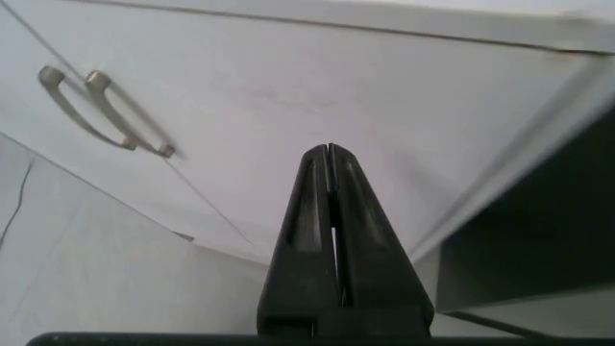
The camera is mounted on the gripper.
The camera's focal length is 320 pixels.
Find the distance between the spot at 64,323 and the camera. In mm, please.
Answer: 924
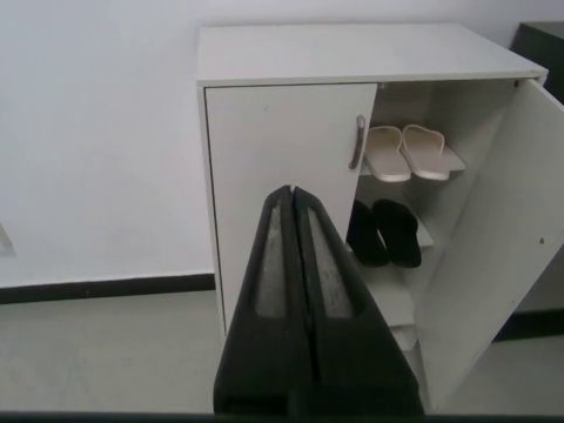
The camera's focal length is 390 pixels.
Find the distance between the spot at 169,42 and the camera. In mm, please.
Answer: 725
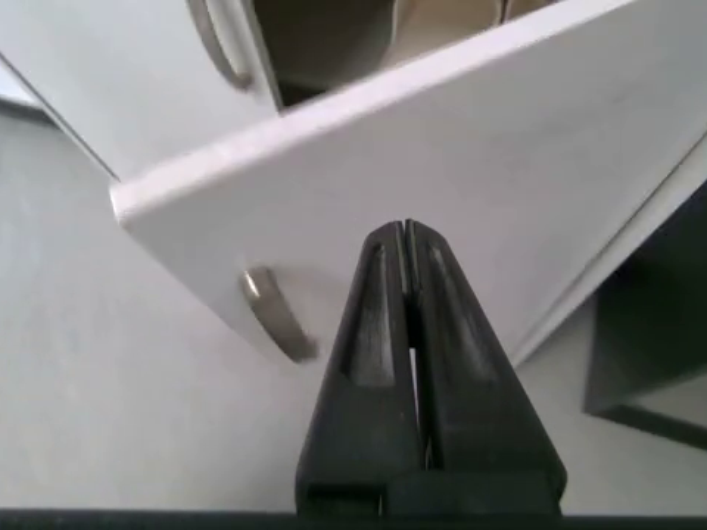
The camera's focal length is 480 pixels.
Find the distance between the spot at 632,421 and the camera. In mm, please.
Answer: 849
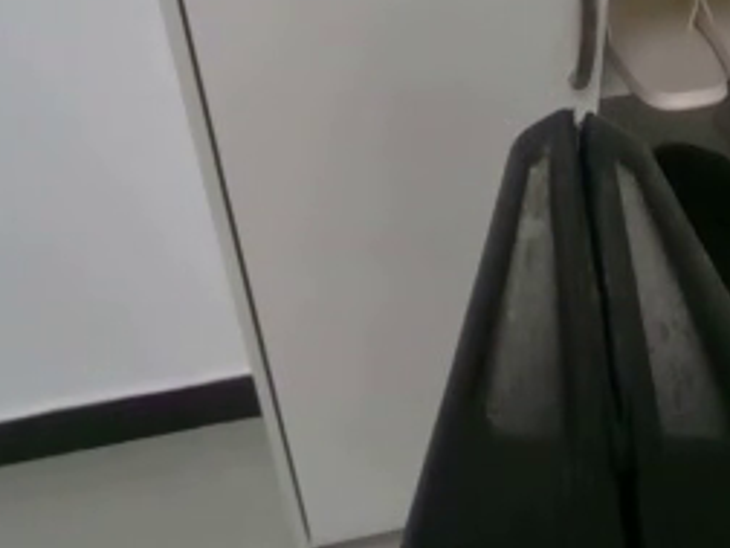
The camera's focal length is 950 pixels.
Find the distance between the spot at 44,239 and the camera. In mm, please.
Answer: 954
